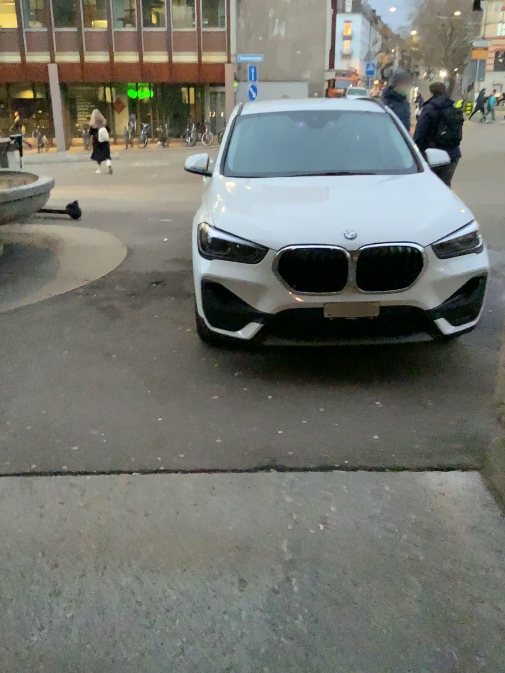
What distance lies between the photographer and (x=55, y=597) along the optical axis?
195cm

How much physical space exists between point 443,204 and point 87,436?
2.43 metres

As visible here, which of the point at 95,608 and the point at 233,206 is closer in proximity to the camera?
the point at 95,608

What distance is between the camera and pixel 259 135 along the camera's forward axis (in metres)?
4.67

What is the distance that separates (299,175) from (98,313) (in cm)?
183

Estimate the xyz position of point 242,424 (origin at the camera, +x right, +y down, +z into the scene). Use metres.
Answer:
(-0.05, 0.44, 3.03)

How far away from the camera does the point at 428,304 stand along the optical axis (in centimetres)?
337

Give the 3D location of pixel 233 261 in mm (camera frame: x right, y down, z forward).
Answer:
(-109, -430, 3495)

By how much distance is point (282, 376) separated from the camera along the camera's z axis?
3.57 m

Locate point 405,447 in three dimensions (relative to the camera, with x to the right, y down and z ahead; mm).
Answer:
(701, 510, 2809)

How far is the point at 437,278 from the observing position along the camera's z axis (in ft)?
11.3

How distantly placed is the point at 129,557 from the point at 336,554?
2.33ft

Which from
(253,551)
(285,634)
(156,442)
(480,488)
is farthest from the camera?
(156,442)

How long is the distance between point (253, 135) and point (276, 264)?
1.67 metres

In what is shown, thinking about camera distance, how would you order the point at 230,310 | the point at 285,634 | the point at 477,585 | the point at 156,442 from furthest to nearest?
1. the point at 230,310
2. the point at 156,442
3. the point at 477,585
4. the point at 285,634

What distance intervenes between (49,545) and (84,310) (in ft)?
9.13

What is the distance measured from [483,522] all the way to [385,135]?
3.30 m

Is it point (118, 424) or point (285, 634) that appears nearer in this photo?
point (285, 634)

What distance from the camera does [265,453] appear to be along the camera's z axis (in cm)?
278

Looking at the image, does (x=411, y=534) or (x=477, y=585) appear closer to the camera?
(x=477, y=585)

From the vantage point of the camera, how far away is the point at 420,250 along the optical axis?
3.37 meters

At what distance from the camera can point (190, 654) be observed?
174 cm

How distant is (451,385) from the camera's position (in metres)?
3.46
